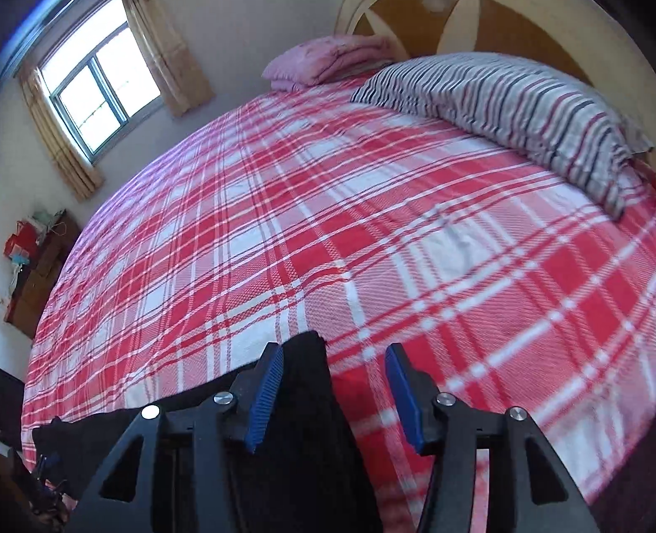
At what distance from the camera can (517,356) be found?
0.341 ft

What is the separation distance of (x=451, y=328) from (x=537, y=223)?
0.401ft

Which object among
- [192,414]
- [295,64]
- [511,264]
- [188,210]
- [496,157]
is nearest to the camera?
[192,414]

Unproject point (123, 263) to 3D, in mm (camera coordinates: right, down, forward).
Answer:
(-433, -12, 415)

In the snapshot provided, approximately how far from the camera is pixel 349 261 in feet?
0.67

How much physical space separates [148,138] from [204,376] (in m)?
2.32

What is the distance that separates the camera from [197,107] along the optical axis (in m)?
1.57

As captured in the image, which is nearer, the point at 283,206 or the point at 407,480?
the point at 407,480

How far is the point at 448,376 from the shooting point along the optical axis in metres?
0.12

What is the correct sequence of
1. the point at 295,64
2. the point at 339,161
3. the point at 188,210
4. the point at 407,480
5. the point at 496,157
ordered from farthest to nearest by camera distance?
1. the point at 295,64
2. the point at 188,210
3. the point at 339,161
4. the point at 496,157
5. the point at 407,480

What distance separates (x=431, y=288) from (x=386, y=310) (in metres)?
0.03

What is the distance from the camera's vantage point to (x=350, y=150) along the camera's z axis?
0.37 metres

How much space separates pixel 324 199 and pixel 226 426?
0.885 feet

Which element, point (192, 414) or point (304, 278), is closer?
point (192, 414)

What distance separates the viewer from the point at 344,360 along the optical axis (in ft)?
0.49

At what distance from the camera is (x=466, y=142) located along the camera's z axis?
0.29 metres

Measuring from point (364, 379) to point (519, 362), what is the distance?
9.0cm

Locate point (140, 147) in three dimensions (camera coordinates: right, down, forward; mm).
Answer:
(-1613, -1051, 1585)

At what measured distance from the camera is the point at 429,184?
0.806 ft

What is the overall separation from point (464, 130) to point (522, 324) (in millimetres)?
333

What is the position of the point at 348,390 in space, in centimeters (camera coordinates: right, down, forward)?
(1.2, 7.2, 13.5)

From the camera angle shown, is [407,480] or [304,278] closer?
[407,480]

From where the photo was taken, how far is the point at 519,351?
0.346 feet
